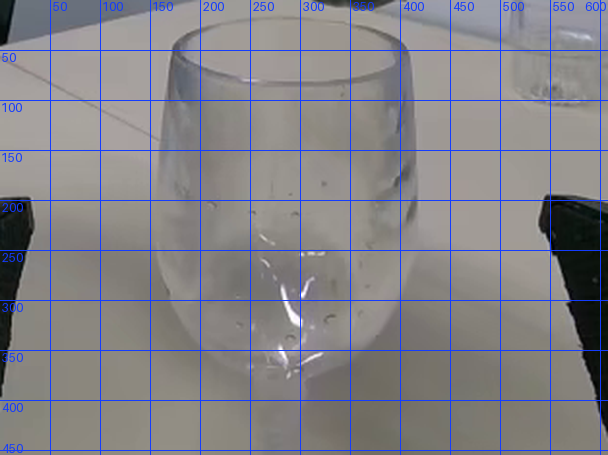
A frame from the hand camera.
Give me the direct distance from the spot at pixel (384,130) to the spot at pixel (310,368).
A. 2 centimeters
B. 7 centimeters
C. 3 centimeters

B. 7 centimeters

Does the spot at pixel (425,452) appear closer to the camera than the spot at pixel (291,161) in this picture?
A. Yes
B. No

B. No

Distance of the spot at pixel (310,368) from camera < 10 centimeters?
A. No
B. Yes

A. No

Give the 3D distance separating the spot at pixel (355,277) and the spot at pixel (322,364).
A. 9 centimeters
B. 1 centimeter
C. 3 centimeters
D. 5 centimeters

C. 3 centimeters

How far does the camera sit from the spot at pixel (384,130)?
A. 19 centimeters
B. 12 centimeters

A. 19 centimeters

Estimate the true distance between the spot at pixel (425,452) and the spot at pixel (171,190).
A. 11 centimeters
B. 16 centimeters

B. 16 centimeters

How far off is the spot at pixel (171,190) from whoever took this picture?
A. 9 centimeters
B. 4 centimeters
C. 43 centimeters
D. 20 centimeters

D. 20 centimeters

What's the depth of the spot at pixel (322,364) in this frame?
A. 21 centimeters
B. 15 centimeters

A. 21 centimeters

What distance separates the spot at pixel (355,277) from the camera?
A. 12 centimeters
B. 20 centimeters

B. 20 centimeters

